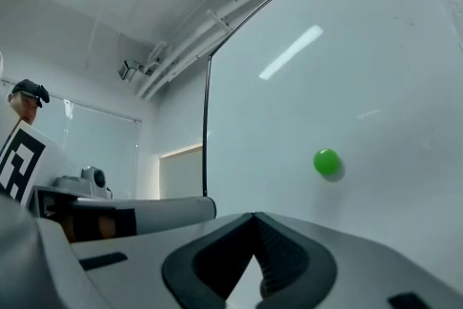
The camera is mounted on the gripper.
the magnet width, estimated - 1.1 inches.
